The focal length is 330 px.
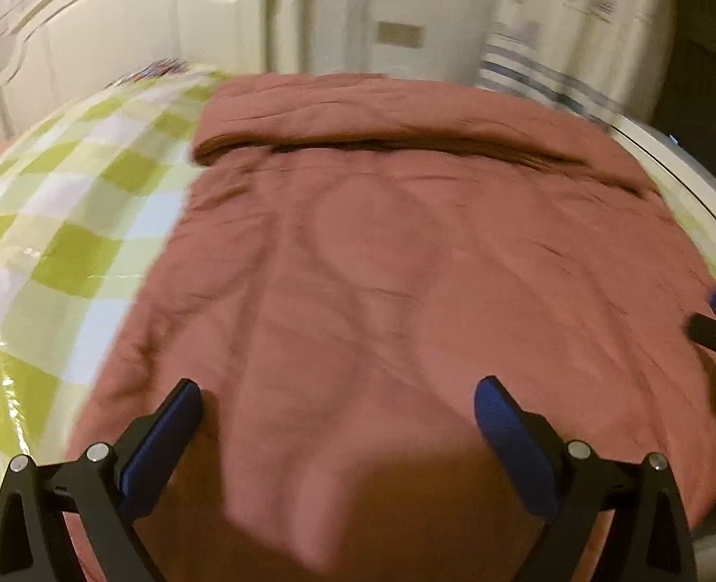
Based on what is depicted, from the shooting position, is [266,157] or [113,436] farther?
[266,157]

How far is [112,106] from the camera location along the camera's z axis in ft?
0.904

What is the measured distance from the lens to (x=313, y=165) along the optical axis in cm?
20.9

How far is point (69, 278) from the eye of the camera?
0.505ft

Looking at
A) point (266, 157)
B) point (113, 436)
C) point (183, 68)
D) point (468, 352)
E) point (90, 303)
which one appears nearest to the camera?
point (113, 436)

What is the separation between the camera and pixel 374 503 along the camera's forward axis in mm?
85

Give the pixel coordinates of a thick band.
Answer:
(394, 119)

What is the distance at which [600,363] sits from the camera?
0.392ft

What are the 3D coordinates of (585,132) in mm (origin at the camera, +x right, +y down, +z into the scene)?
(302, -204, 321)

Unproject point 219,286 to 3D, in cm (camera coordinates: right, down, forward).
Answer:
(-5.9, -0.2, 13.3)

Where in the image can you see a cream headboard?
(115, 17)

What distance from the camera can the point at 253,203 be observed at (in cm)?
17.5

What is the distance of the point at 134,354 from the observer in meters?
0.107

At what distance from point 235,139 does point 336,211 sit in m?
0.116

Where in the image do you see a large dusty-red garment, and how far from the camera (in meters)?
(394, 269), 0.150 meters

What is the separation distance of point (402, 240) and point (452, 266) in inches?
1.11

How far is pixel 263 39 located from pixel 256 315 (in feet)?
3.831

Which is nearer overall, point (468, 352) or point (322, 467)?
point (322, 467)

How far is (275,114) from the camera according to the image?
228 millimetres

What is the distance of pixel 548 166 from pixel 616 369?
220mm
